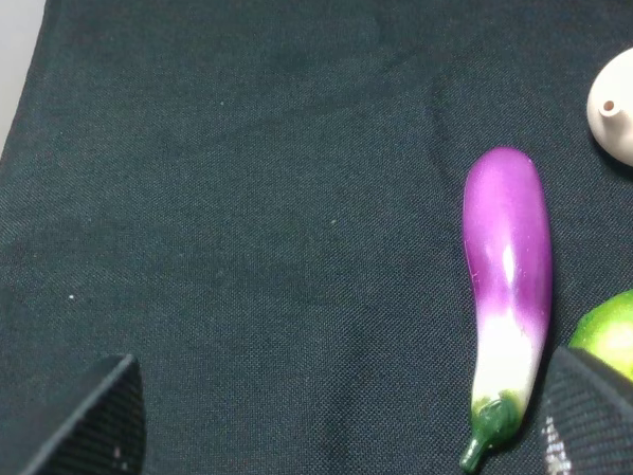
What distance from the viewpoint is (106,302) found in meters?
0.40

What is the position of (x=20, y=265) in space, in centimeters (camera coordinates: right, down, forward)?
(-18.7, 1.7, 41.0)

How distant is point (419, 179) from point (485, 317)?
118mm

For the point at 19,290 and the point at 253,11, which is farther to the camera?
the point at 253,11

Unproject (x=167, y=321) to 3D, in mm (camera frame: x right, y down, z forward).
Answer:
(-89, 50, 388)

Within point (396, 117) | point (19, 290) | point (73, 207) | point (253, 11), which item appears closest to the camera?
point (19, 290)

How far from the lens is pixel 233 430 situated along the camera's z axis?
13.91 inches

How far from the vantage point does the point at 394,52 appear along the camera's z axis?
0.50m

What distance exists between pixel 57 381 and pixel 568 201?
1.097ft

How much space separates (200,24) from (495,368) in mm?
356

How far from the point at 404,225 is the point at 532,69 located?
0.17 meters

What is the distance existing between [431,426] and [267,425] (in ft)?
0.29

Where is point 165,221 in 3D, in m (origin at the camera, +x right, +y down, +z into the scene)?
(-0.099, -0.010, 0.425)

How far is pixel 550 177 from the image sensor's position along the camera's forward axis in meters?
0.43

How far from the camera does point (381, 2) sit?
1.742 ft

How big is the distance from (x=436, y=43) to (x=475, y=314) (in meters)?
0.23

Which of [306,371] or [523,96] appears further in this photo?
[523,96]

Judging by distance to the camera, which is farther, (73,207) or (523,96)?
(523,96)

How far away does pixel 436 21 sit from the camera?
1.696ft

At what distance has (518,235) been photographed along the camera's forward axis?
0.37m

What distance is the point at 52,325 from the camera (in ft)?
1.27

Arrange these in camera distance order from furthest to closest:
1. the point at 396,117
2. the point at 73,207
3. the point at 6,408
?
the point at 396,117 → the point at 73,207 → the point at 6,408

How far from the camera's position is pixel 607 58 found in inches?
19.31
